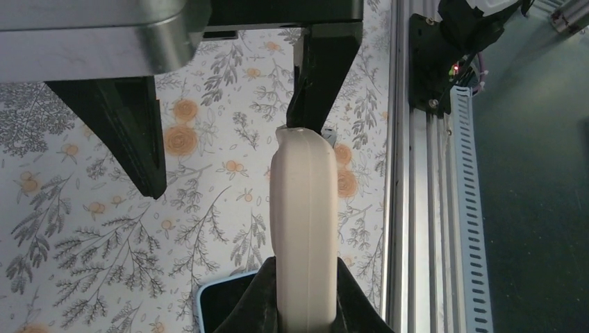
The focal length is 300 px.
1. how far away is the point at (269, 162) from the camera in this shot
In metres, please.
Roughly 0.363 m from the viewpoint.
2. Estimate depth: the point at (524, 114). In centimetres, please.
I'd say 53.2 cm.
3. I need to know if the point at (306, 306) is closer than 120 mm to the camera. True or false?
true
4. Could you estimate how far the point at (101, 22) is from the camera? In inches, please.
Around 1.9 in.
